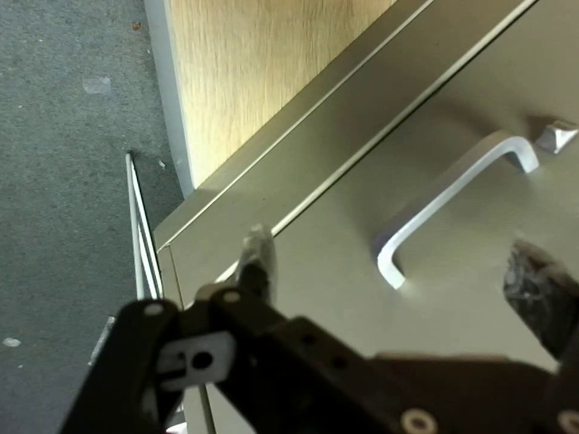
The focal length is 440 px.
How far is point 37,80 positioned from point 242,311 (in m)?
1.29

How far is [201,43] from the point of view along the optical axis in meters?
0.36

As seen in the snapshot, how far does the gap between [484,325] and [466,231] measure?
0.05 meters

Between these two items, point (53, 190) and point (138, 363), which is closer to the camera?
point (138, 363)

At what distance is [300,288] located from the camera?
0.27 metres

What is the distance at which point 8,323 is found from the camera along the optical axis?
1.53 metres

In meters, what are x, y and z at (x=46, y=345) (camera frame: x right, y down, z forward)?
(-0.879, 0.465, 1.625)

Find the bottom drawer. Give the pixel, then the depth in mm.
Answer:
(325, 284), 257 mm

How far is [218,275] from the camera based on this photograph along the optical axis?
0.33 metres

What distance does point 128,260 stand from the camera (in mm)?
1542

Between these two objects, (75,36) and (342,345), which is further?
(75,36)

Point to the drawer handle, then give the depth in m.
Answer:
(448,193), 0.217 m

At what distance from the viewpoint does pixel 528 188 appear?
0.21m

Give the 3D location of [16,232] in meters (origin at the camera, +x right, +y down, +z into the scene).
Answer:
(-0.828, 0.048, 1.364)

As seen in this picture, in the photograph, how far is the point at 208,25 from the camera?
1.168ft

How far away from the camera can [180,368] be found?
0.11 m

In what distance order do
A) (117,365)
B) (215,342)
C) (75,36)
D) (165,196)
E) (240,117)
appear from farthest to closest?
(165,196) > (75,36) > (240,117) > (215,342) > (117,365)

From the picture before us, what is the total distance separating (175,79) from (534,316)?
12.92 inches

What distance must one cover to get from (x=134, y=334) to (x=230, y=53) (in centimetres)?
32.1
